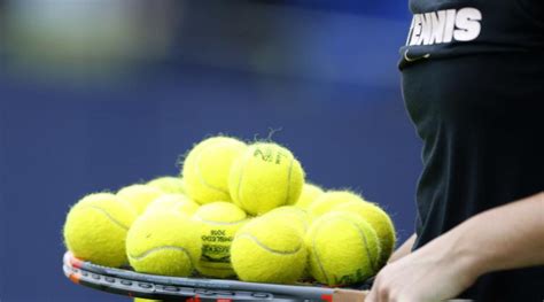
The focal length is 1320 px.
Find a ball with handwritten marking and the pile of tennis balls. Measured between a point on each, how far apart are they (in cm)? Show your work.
Ball with handwritten marking: at (342, 249), depth ≈ 115.0 cm
Pile of tennis balls: at (234, 221), depth ≈ 121.9 cm
Gap across the image ≈ 9.8 cm
Depth gap = 121.9 − 115.0 = 6.9 cm
Straight-line distance = √(gap across the image² + depth gap²) = √(9.8² + 6.9²) = 12.0 cm
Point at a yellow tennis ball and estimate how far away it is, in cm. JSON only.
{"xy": [163, 244], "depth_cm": 116.3}
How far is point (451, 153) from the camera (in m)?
1.008
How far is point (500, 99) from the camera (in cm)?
97.1
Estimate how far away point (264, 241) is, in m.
1.156
